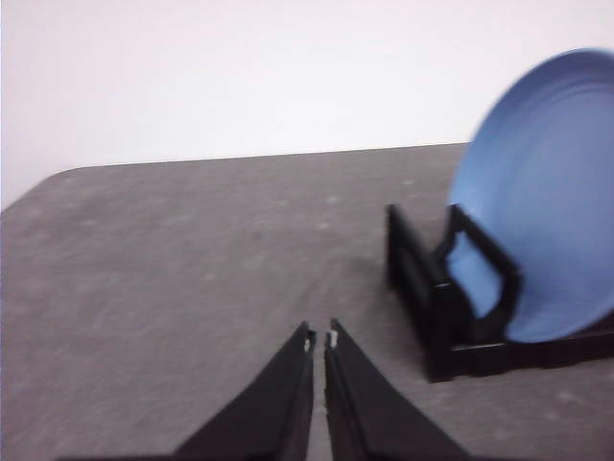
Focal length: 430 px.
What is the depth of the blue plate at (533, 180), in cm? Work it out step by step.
Actual size ≈ 20.1 cm
Edge pixels: (531, 70), (531, 341)
Size in the image = 341 − 70 = 271 px
Distance from the camera = focal length × actual size / size in the image = 430 × 20.1 / 271 = 31.9 cm
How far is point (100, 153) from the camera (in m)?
0.719
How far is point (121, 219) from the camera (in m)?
0.548
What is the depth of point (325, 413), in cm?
27.6
